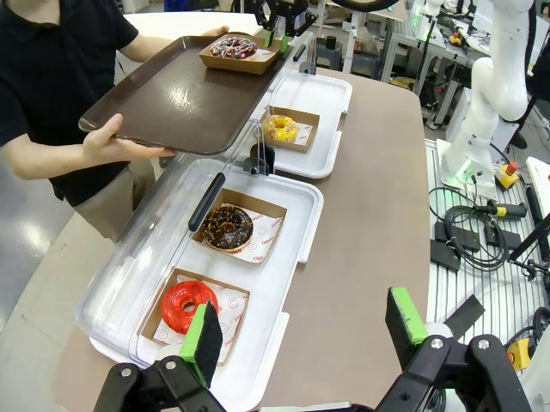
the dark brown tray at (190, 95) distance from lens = 52.5 cm
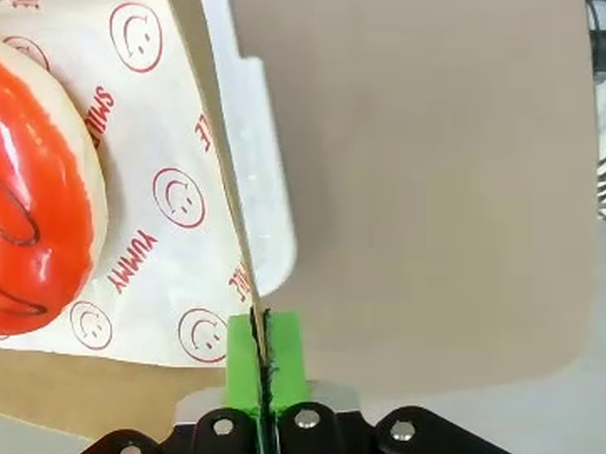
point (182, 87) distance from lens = 14.5 cm
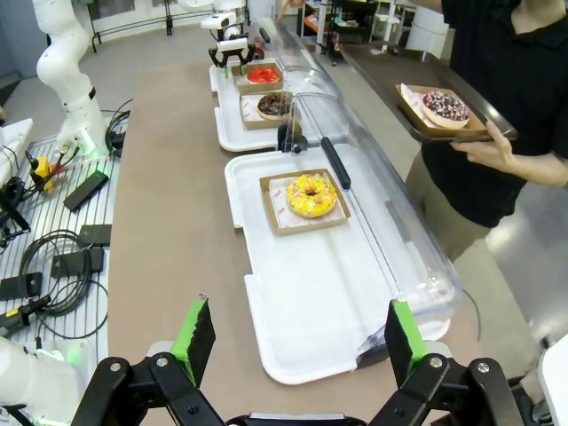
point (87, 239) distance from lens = 70.4 cm
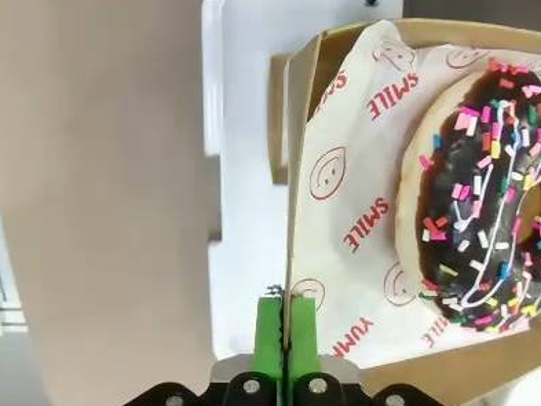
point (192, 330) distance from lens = 59.9 cm
